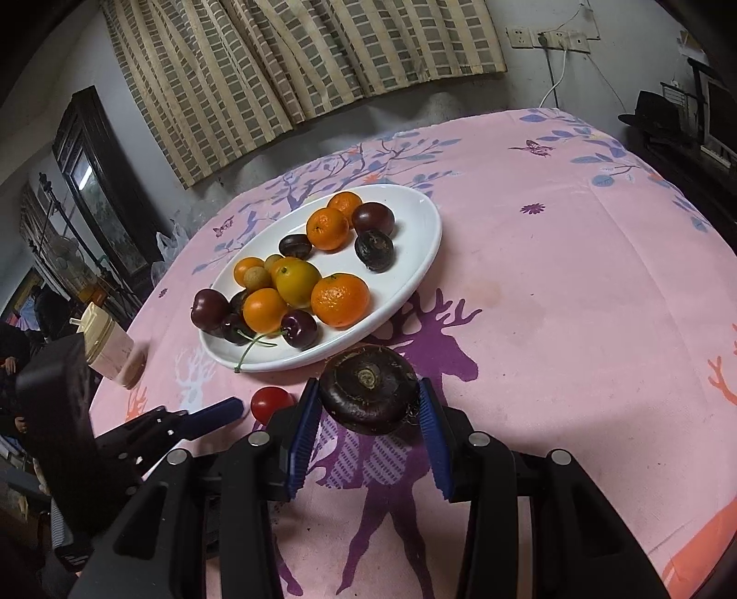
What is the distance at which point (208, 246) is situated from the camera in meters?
0.50

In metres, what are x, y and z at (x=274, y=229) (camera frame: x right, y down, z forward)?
(-0.127, -0.111, 0.348)

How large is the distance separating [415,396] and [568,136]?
49.3cm

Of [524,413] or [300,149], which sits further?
[300,149]

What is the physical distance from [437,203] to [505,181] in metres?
0.09

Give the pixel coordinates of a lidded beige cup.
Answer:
[111,350]

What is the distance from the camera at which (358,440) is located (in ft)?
0.52

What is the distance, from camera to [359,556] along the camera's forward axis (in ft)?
0.36

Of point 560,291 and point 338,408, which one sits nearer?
point 338,408

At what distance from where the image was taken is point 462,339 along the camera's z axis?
0.17m

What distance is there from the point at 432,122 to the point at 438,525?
1114mm

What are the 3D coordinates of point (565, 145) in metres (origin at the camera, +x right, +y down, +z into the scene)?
(0.295, -0.255, 0.295)

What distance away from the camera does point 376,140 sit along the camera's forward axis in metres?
0.53

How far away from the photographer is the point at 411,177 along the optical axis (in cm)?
36.8

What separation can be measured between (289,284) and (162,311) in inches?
13.68

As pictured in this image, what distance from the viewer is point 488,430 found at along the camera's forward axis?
0.13 meters

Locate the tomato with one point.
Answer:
(272,403)

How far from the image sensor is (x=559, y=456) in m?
0.06

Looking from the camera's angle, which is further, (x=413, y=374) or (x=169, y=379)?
(x=169, y=379)
